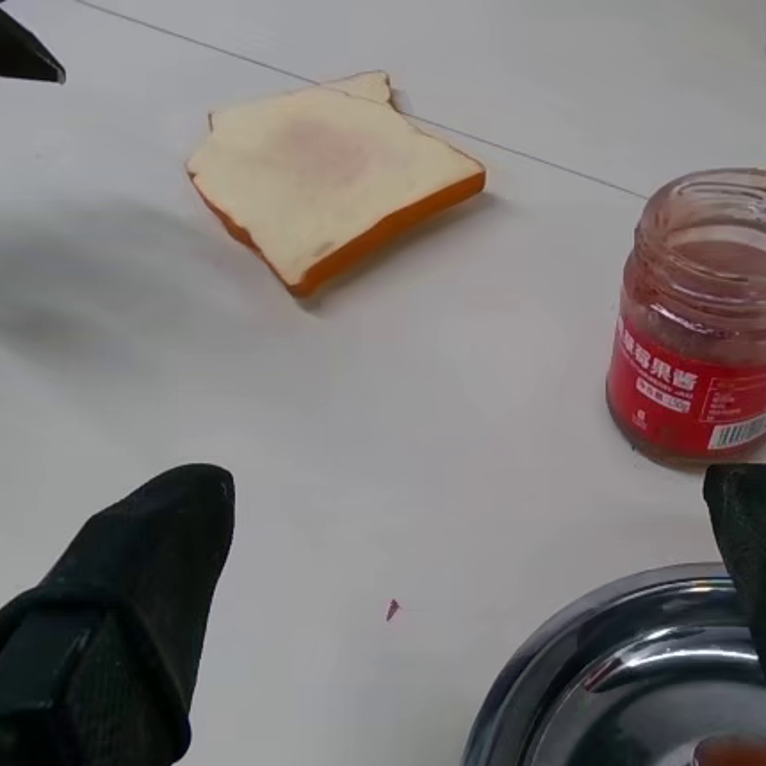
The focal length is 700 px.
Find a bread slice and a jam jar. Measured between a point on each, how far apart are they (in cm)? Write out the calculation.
Bread slice: at (317, 173), depth ≈ 36.2 cm
Jam jar: at (736, 257), depth ≈ 19.2 cm
Gap across the image ≈ 16.1 cm
Depth gap = 36.2 − 19.2 = 17.0 cm
Straight-line distance = √(gap across the image² + depth gap²) = √(16.1² + 17.0²) = 23.4 cm
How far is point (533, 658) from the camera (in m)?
0.193
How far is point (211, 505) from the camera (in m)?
0.094
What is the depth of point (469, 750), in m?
0.182
